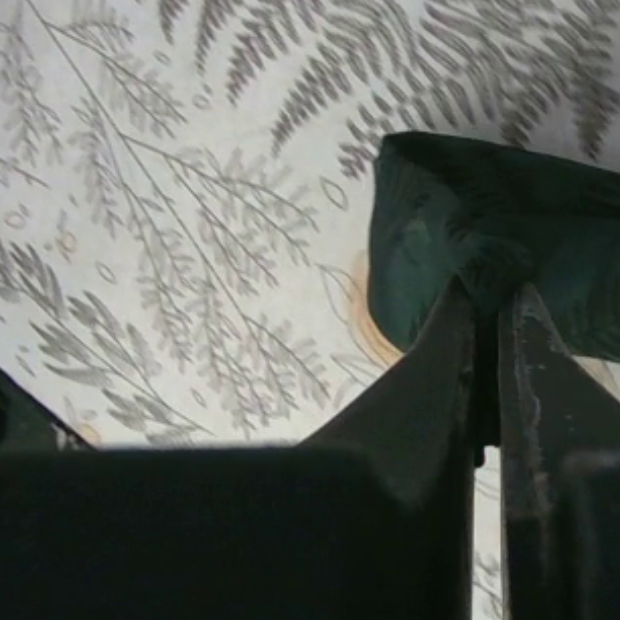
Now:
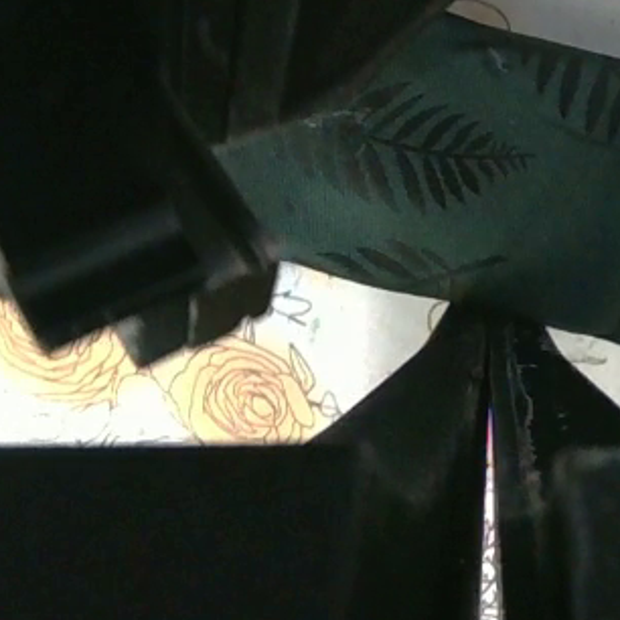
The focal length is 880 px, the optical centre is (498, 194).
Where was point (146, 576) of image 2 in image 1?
on the gripper
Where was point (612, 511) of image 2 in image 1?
on the gripper
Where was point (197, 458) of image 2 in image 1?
on the gripper
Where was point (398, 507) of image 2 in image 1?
on the gripper
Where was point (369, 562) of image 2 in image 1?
on the gripper
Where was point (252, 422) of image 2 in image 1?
hidden
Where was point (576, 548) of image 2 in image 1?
on the gripper
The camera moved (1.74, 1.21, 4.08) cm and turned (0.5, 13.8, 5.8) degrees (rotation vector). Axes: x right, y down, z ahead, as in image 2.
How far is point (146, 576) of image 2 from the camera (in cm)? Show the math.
Same point in image 1: it moves with the camera, so can't triangulate
Depth ≈ 3.1 cm
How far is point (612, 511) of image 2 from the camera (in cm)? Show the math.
Same point in image 1: it moves with the camera, so can't triangulate
Depth ≈ 3.3 cm
